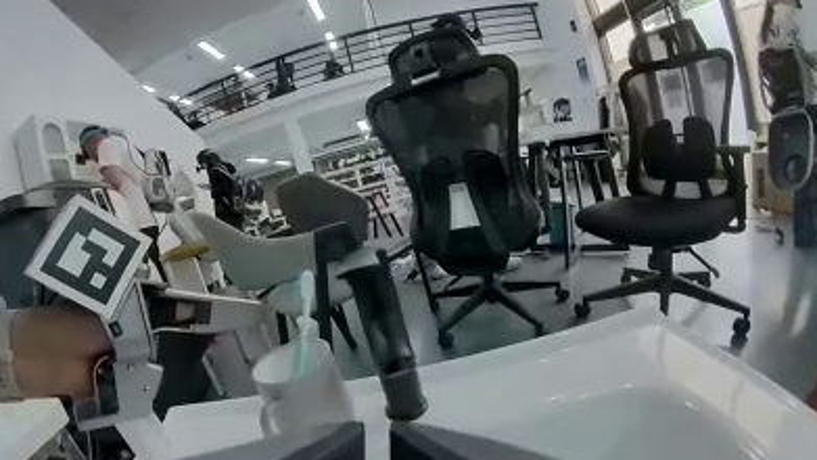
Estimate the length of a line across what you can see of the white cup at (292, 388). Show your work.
True span ≈ 7.5 cm
Edges: (262, 395), (342, 377)
Span in the image = √((342 - 262)² + (395 - 377)²) = 82 px
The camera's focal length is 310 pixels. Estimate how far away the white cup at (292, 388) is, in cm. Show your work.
Depth = focal length · true span / span in the image = 310 · 7.5 / 82 = 28.4 cm
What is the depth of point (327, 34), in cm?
513.2
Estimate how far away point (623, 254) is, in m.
1.610
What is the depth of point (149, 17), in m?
3.868
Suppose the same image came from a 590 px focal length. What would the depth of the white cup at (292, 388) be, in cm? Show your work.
Depth = focal length · true span / span in the image = 590 · 7.5 / 82 = 54.0 cm
